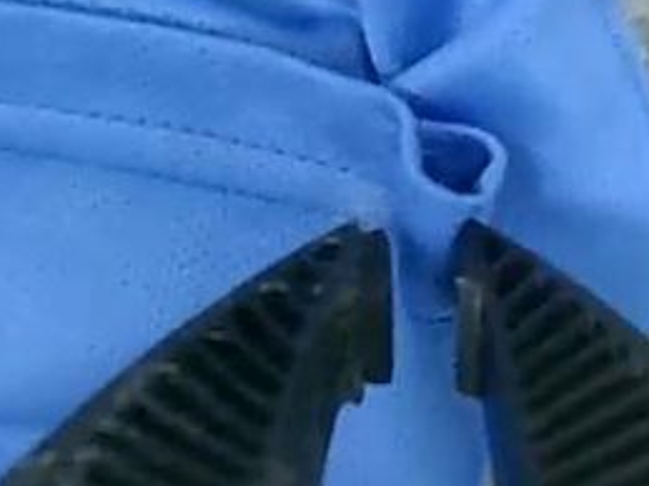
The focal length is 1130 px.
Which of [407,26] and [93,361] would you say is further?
[93,361]

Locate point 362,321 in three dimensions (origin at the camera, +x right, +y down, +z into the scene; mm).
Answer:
(4, 9, 127)

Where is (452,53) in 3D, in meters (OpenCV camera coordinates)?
(0.015, -0.022, 0.130)

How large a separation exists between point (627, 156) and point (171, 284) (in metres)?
0.061

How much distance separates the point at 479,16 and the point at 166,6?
1.48 inches

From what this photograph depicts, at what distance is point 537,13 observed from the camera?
12.6cm

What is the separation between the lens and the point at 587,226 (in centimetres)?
14.3

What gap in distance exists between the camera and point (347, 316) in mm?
123

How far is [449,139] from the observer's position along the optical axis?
13.6 cm

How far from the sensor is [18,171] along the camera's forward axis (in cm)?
15.1

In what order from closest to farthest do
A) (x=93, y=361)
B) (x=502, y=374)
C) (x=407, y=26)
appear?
1. (x=502, y=374)
2. (x=407, y=26)
3. (x=93, y=361)

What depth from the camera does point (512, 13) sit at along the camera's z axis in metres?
0.126

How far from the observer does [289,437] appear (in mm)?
106

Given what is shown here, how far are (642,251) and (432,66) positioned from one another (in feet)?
0.127

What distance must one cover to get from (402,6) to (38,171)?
52 millimetres

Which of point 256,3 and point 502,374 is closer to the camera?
point 502,374

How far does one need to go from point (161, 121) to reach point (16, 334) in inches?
1.42

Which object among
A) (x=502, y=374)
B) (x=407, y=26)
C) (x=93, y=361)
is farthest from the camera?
(x=93, y=361)

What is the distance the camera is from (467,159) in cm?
13.7

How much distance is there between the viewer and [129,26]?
136 mm

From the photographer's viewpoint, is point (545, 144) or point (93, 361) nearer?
point (545, 144)

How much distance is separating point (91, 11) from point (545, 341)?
0.067m

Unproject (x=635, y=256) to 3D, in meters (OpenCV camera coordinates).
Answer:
(0.040, 0.002, 0.146)
